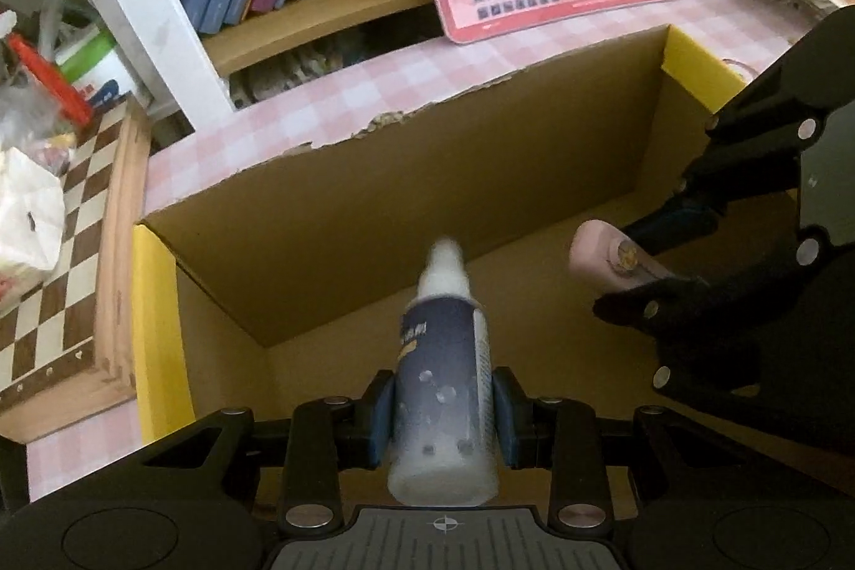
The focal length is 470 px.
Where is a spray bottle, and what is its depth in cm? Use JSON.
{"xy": [444, 412], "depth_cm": 12.6}
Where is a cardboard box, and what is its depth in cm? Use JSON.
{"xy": [288, 277], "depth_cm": 20.0}
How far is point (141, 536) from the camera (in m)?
0.048
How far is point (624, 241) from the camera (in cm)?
17.1
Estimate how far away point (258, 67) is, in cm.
39.7
